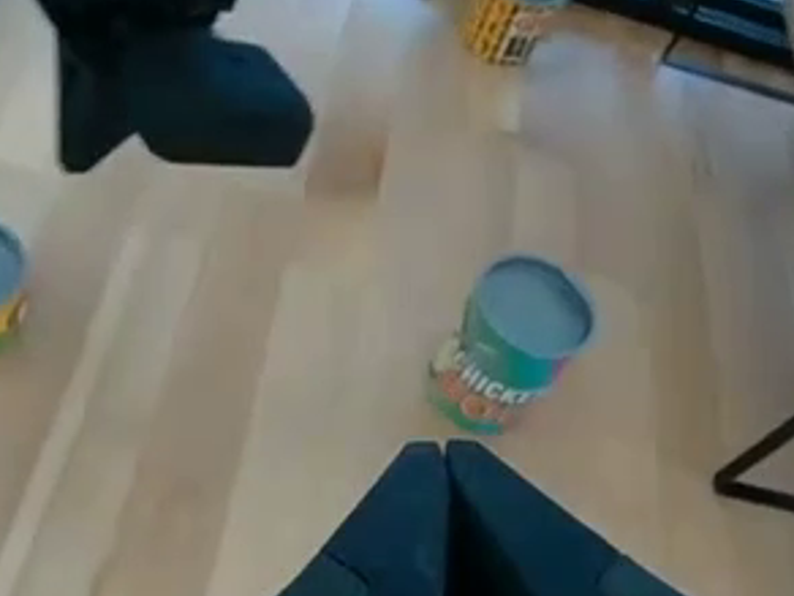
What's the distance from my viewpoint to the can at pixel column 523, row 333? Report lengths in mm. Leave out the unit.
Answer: 437
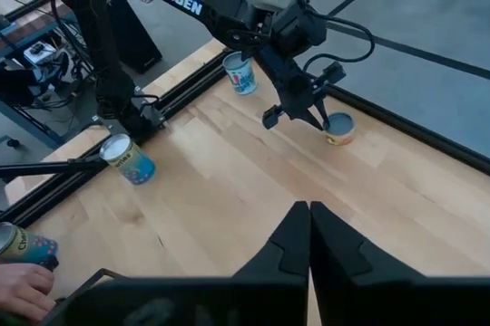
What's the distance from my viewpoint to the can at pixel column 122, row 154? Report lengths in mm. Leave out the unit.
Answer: 596
